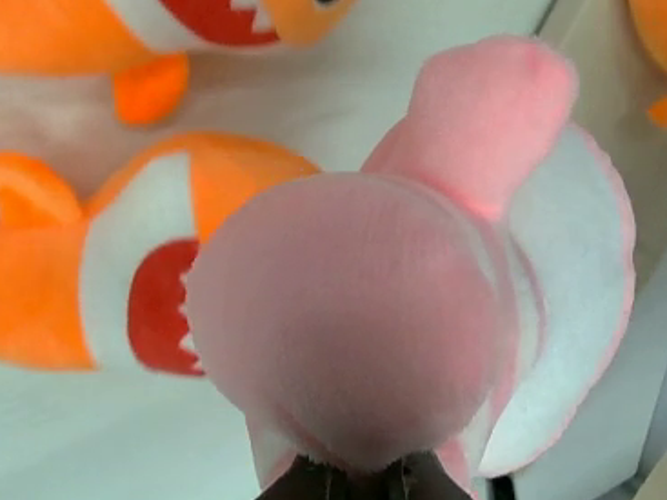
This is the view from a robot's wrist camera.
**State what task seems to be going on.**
The gripper seems to be picking up or moving a pink plush toy.

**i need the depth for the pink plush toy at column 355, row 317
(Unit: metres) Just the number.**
0.115

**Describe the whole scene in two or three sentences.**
A pink and white plush toy is close to the camera, with dark gripper parts visible at the bottom edge. Orange and white plush toys with red, toothed mouths lie on a pale surface to the left. More orange is partly visible at the top right corner.

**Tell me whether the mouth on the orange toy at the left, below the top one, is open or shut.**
Its mouth is open.

